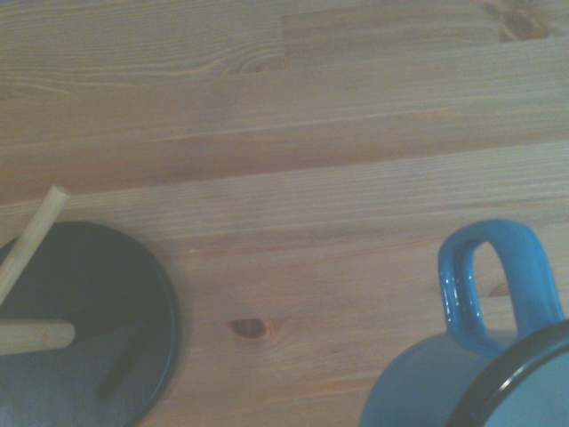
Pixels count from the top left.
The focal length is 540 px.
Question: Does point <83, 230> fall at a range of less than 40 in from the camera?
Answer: Yes.

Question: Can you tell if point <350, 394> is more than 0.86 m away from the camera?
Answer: No.

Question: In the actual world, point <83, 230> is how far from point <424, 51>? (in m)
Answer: It's about 0.285 m.

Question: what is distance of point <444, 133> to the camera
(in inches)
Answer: 15.6 in from the camera.

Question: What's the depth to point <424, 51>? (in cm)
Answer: About 41.0 cm from the camera.

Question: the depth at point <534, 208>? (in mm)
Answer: It's roughly 384 mm from the lens.

